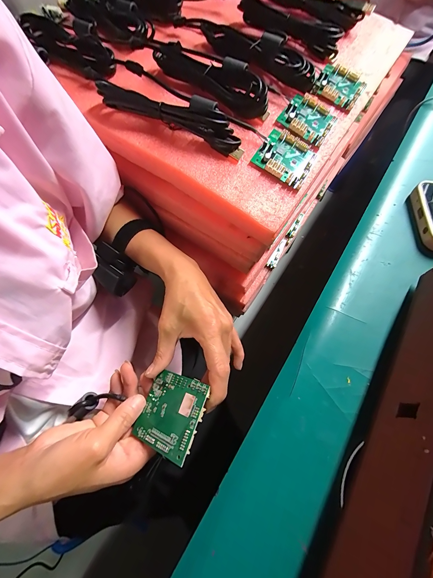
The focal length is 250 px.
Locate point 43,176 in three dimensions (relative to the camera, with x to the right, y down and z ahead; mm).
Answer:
(-130, -84, 187)

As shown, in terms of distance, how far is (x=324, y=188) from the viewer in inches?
20.90

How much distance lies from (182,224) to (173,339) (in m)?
0.156

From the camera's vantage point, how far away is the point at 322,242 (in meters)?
1.204

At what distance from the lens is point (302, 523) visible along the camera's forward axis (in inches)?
6.01

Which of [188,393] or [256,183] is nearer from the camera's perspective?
[188,393]

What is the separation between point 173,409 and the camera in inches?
8.07

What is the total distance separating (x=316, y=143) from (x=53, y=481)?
388 millimetres

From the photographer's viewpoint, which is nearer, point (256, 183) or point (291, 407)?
point (291, 407)

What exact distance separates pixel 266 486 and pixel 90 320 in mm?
243

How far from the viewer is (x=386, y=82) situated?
0.668m

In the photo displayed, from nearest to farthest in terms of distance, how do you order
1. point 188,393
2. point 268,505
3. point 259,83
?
point 268,505 < point 188,393 < point 259,83

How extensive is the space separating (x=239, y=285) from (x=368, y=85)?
1.004 feet

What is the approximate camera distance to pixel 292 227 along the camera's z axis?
426 millimetres

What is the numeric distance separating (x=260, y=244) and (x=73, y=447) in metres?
0.236

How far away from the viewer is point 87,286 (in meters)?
0.267

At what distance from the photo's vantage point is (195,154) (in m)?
0.254

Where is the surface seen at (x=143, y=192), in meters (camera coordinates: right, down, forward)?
(-0.091, -0.119, 0.308)

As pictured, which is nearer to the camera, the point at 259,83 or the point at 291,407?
the point at 291,407

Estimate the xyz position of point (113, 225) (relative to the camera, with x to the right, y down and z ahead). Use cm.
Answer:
(-11.9, -7.3, 28.8)

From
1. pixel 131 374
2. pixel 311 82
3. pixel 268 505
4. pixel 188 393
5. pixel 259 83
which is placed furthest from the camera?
pixel 311 82

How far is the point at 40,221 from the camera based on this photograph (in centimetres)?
17.9

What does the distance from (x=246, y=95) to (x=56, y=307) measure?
0.951ft
